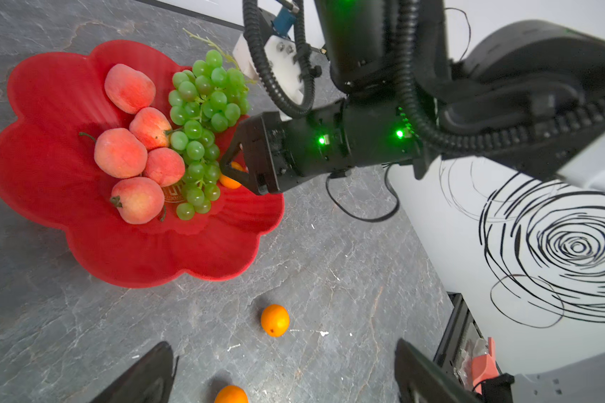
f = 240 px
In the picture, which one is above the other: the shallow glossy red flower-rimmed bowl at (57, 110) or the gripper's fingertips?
The shallow glossy red flower-rimmed bowl at (57, 110)
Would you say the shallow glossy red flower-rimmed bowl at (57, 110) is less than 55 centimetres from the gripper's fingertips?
Yes
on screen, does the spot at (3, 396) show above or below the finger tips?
Below
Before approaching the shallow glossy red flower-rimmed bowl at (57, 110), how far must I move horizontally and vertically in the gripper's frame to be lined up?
Left: 20.3 centimetres and up: 7.0 centimetres
